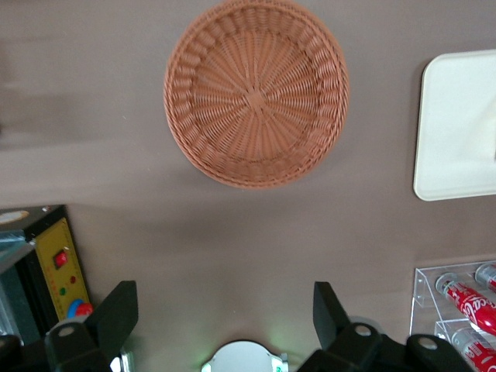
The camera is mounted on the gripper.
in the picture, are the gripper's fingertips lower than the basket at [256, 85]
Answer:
Yes.
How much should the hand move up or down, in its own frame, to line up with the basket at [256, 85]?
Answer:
It's 0.169m up.
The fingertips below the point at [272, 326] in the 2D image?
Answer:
No.
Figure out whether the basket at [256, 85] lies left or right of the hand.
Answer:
For the basket at [256, 85], it's right.
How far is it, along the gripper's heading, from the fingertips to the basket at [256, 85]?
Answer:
0.376m or so.
